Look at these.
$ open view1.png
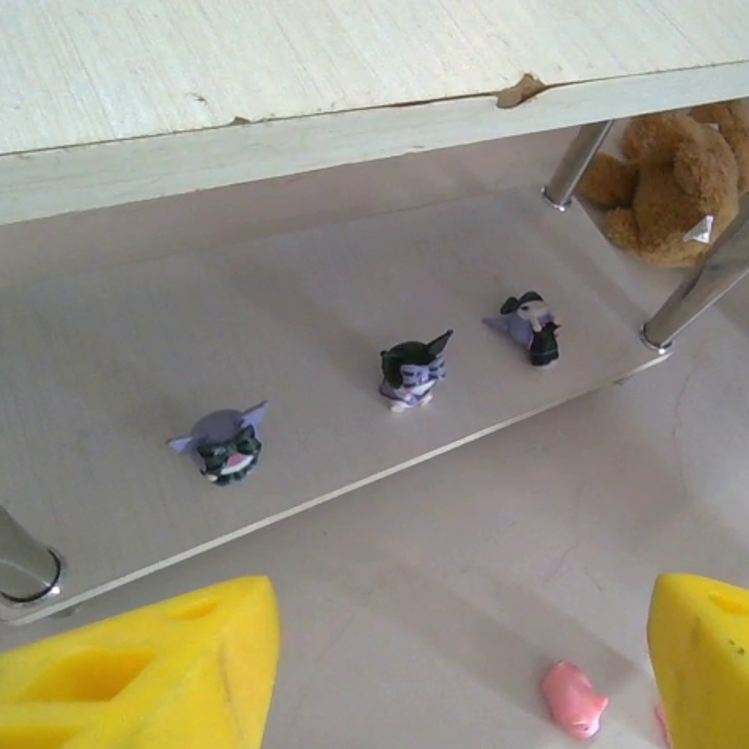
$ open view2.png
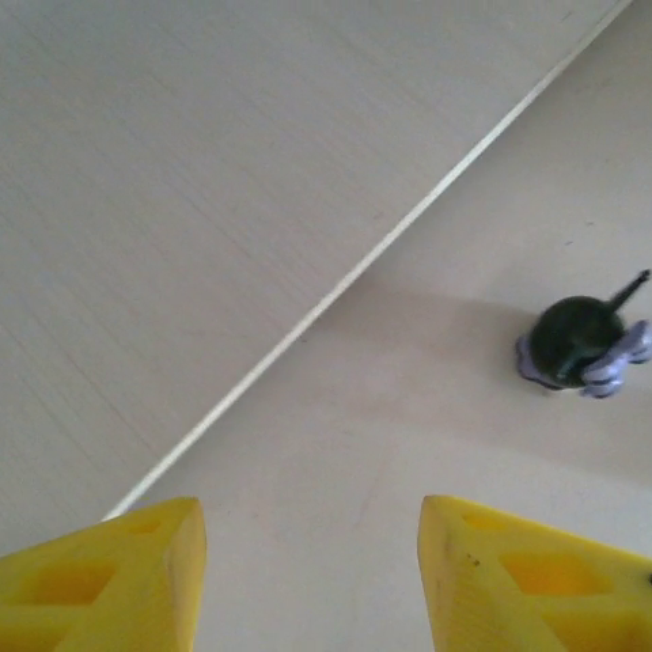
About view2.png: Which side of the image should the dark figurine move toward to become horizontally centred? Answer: left
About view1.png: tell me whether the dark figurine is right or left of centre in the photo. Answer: left
